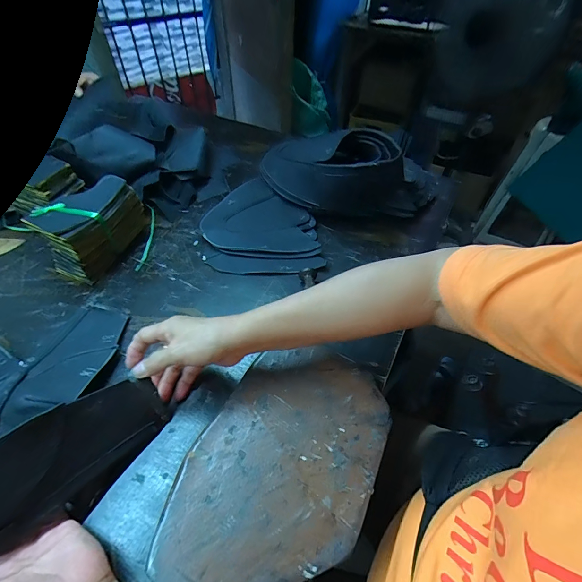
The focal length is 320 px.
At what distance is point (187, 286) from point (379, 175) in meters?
0.353

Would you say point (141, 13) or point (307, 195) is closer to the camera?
point (307, 195)

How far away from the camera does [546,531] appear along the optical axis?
19.2 cm

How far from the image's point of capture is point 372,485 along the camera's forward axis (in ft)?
1.030

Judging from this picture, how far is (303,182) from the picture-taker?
22.88 inches

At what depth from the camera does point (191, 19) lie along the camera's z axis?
6.237 feet

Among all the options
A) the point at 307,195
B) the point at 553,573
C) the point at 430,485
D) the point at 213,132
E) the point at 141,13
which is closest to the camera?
the point at 553,573

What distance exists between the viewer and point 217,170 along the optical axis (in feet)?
2.327

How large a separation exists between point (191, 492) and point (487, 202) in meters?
1.761

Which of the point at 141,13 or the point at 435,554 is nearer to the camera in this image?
the point at 435,554

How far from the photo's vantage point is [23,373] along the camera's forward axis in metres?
0.361

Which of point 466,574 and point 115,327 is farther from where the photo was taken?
point 115,327

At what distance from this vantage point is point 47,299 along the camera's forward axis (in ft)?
1.596

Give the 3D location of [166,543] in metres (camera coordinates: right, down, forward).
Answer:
(-0.108, 0.219, 0.280)

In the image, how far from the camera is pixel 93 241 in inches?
18.38

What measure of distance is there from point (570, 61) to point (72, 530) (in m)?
1.856

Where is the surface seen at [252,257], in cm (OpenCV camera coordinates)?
(-6.4, -5.6, 53.9)

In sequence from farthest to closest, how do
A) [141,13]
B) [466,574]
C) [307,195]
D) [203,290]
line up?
1. [141,13]
2. [307,195]
3. [203,290]
4. [466,574]

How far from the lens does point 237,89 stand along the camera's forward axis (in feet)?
6.936

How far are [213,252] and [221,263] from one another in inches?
1.30

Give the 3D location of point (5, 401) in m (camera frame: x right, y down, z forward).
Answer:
(-0.295, 0.114, 0.335)

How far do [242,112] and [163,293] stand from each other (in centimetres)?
192.9

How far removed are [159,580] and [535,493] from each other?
292 mm
